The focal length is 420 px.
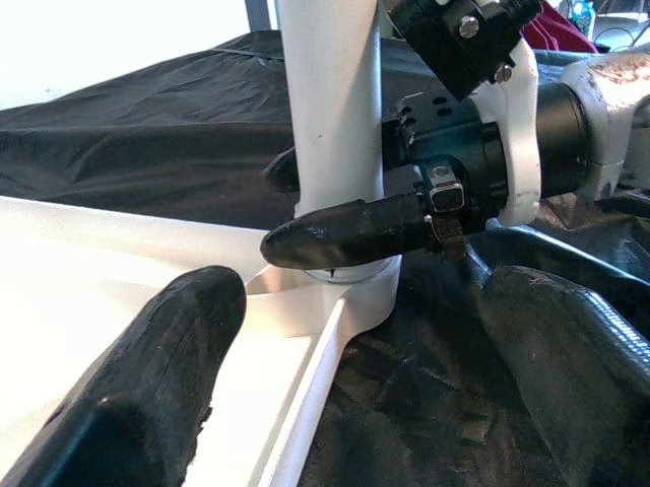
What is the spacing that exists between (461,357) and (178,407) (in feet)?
0.48

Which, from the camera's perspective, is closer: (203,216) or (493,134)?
(493,134)

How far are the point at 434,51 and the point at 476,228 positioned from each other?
2.80 inches

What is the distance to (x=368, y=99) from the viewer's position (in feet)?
0.51

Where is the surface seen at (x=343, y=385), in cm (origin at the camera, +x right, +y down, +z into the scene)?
(0.7, 6.2, 17.9)

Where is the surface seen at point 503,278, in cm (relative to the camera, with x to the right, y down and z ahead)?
(4.0, 0.8, 9.3)

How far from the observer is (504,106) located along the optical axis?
13.6cm

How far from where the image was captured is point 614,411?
60 millimetres

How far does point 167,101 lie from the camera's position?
0.51 metres

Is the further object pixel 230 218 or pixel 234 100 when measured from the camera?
pixel 234 100

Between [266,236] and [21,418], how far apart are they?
130mm

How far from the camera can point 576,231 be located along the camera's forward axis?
0.850 feet

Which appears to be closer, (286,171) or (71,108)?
(286,171)

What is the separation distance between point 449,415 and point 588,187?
10.8 cm

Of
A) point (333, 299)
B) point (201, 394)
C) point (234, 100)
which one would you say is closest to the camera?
point (201, 394)

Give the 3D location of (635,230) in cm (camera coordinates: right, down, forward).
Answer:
(19.2, -0.8, 25.4)

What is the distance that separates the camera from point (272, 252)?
166 mm

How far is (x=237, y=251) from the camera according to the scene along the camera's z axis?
8.45 inches

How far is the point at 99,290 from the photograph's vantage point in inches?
8.77

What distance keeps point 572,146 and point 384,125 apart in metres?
0.07

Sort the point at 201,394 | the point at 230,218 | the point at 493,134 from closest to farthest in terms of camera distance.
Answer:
the point at 201,394 → the point at 493,134 → the point at 230,218

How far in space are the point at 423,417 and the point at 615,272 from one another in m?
0.14

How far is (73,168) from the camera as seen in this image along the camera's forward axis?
353 millimetres
